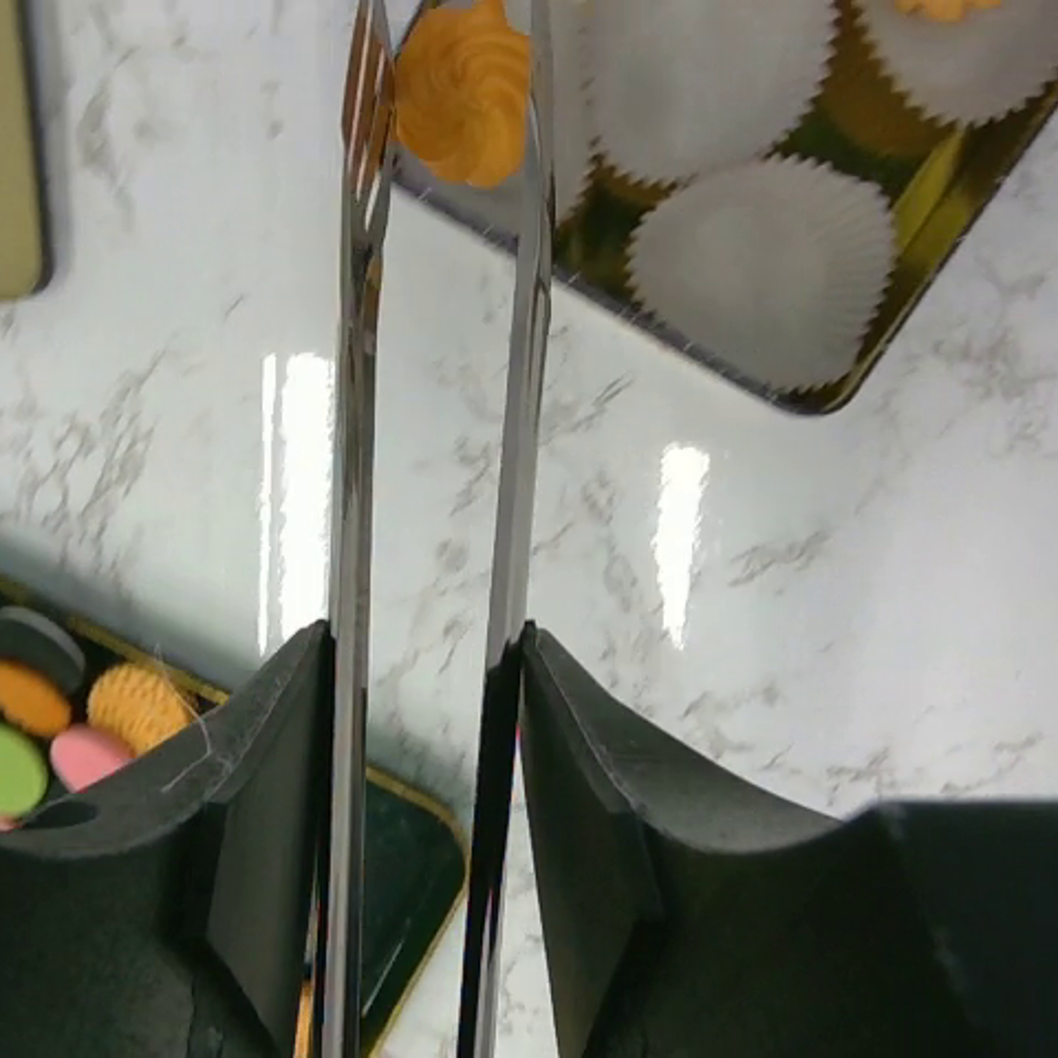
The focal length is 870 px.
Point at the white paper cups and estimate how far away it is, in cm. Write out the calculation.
Pixel: (757, 265)
Edge pixels: (654, 210), (875, 310)
Size in the image = √((875 − 654)² + (310 − 210)²) = 243 px
True size ≈ 7.5 cm
Depth = focal length × true size / size in the image = 870 × 7.5 / 243 = 26.9 cm
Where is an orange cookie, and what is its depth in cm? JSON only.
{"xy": [463, 93], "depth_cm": 19.7}
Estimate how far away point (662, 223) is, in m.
0.27
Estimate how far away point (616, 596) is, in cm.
33.4
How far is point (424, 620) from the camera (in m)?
0.35
